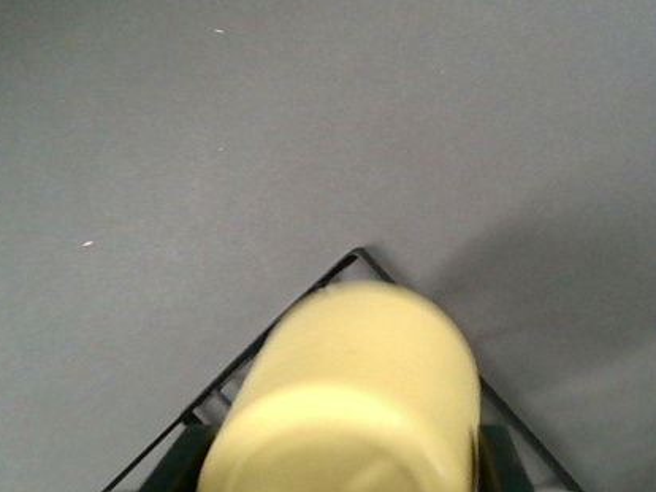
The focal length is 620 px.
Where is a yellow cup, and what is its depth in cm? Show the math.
Location: (335, 486)
Opposite edges: (209, 452), (474, 452)
Span in the image = 474 - 209 = 265 px
Physical span ≈ 6.0 cm
Distance from the camera = focal length * physical span / span in the image = 620 * 6.0 / 265 = 14.0 cm
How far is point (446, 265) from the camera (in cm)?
29.2
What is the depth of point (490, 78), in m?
0.275
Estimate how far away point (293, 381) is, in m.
0.137
